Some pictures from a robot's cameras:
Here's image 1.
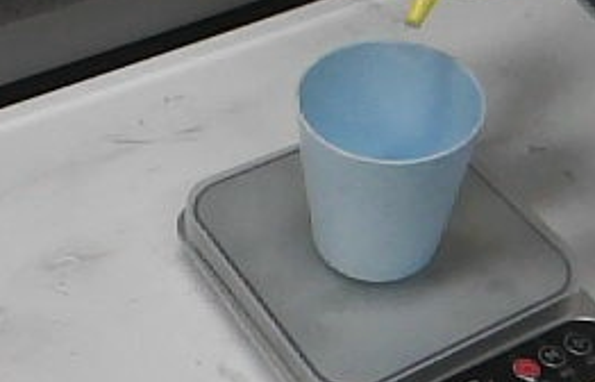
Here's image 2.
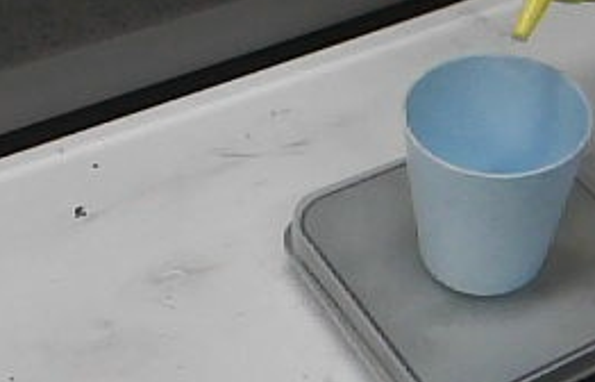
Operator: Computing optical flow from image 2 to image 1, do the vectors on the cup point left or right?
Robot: left
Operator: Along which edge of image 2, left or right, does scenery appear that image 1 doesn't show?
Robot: left
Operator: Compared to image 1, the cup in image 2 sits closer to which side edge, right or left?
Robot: right
